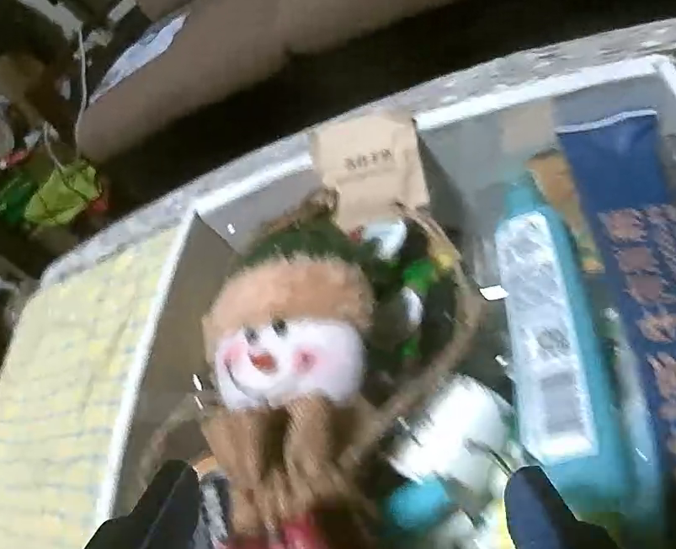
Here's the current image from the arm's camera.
> what's the gap in depth from the spot at pixel (x=524, y=489) to the spot at pixel (x=609, y=128)
0.142 m
> Give me the depth of the spot at pixel (x=302, y=484).
0.160 m
> Estimate, in the real 3D scene, the distance from the spot at pixel (x=416, y=488) to the spot at pixel (x=369, y=400).
0.045 m
> What is the distance between the camera and the spot at pixel (x=369, y=400)?
0.206 m
> Could you tell me how far apart the spot at pixel (x=412, y=183) and the spot at pixel (x=377, y=527) really are?
0.178 m
> Is the spot at pixel (x=416, y=488) nearer than 0.08 m to the camera or not? Write 1 for yes and 0 for no.
0
> What's the z-distance of the spot at pixel (x=412, y=183) from the camera?
0.273 m
> Not the pixel distance, the real one: how far is the spot at pixel (x=609, y=128) from the spot at pixel (x=302, y=484)?
0.224 m
